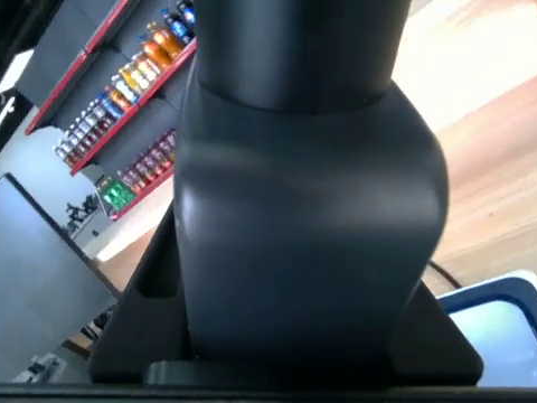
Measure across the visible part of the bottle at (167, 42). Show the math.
True size ≈ 21.0 cm
Endpoints: (149, 23), (178, 53)
Apparent size = √((178 - 149)² + (53 - 23)²) = 42 px
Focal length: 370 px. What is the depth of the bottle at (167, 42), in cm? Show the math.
Depth = focal length × true size / apparent size = 370 × 21.0 / 42 = 185.0 cm
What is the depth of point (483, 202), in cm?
37.1
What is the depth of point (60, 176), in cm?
405.2
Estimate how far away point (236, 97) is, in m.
0.06
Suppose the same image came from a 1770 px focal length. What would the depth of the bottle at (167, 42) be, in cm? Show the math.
Depth = focal length × true size / apparent size = 1770 × 21.0 / 42 = 885.0 cm
